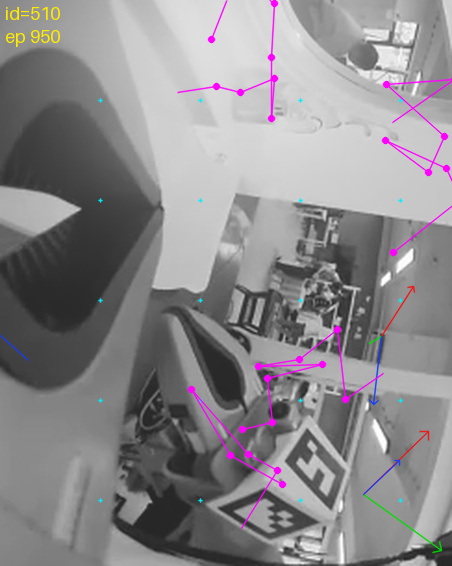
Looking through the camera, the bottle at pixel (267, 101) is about 0.426m away.
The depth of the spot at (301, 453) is 0.226m.
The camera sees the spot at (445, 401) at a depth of 2.340m.
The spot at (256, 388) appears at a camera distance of 0.256m.
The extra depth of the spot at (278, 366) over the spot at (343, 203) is 1.930m.
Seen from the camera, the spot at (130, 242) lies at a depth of 0.100m.
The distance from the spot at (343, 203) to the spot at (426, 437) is 3.201m.
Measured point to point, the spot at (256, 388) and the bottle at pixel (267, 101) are 0.451m apart.
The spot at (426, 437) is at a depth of 2.663m.
